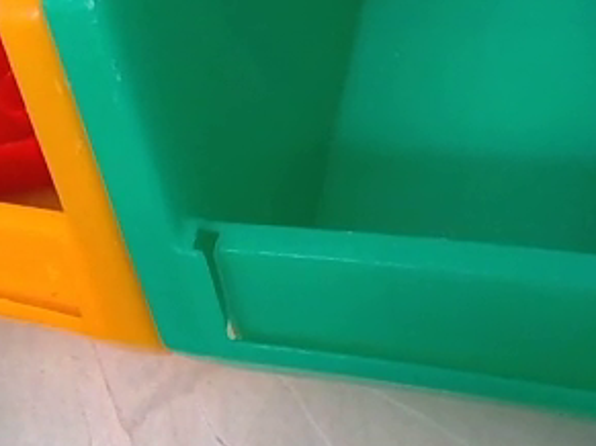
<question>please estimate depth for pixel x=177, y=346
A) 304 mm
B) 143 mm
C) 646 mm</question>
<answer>B</answer>
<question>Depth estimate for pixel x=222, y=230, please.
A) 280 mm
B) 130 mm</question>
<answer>B</answer>
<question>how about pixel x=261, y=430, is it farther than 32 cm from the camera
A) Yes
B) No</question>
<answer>B</answer>
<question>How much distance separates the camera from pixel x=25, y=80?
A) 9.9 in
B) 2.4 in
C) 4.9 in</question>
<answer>C</answer>
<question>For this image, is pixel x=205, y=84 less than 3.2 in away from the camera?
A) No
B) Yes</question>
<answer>A</answer>
